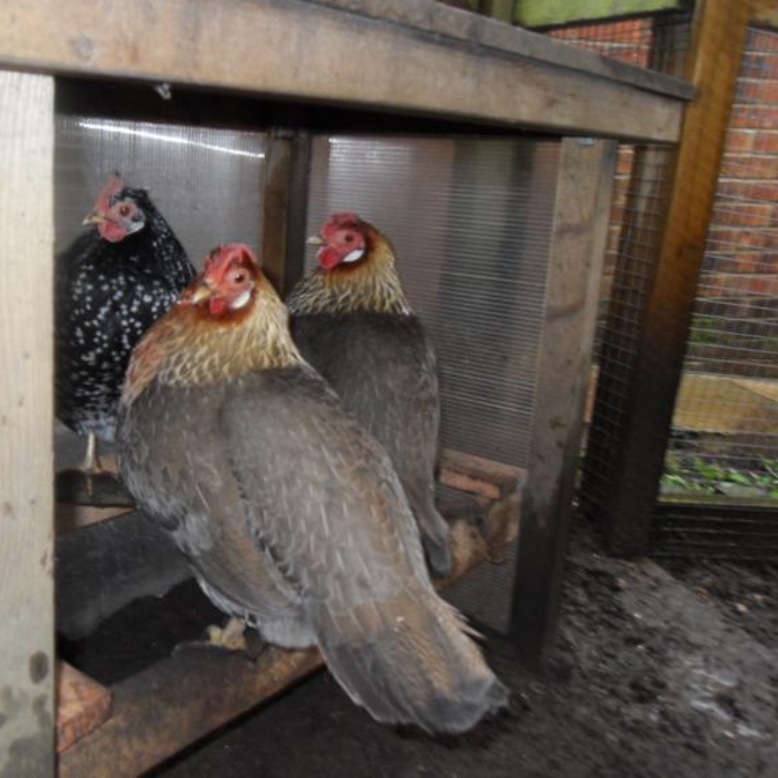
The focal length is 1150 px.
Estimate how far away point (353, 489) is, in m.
0.899
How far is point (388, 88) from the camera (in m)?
0.818
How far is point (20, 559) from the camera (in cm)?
70.9
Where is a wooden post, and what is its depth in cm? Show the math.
Pixel: (559, 386)
Endpoints: (531, 654), (592, 139)
Size in pixels = sqrt((592 - 531)^2 + (654 - 139)^2) = 519 px
True size ≈ 57.0 cm
Depth = focal length * true size / size in pixels = 1150 * 57.0 / 519 = 126.3 cm
